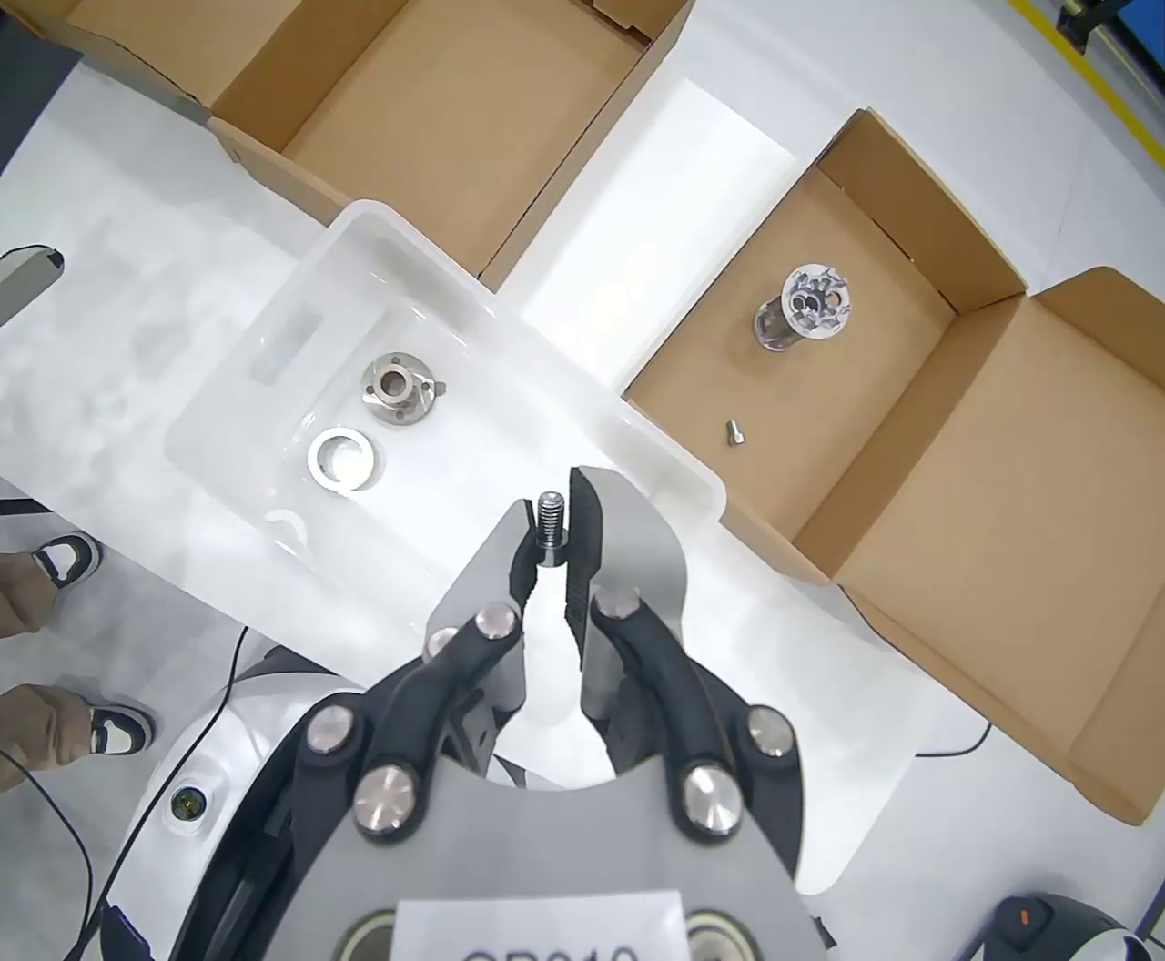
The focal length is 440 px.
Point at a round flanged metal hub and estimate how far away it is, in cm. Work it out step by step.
Pixel: (396, 390)
Endpoints: (368, 367), (429, 411)
Apparent span = sqrt((429 - 368)**2 + (411 - 367)**2) = 75 px
Real span ~ 5.9 cm
Depth = focal length * real span / apparent span = 440 * 5.9 / 75 = 34.6 cm
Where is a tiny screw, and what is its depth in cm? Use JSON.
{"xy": [735, 430], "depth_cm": 37.7}
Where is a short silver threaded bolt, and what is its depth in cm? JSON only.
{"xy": [550, 516], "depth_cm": 12.0}
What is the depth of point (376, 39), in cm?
32.3
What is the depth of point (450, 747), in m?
0.071
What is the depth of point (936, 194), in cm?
33.9
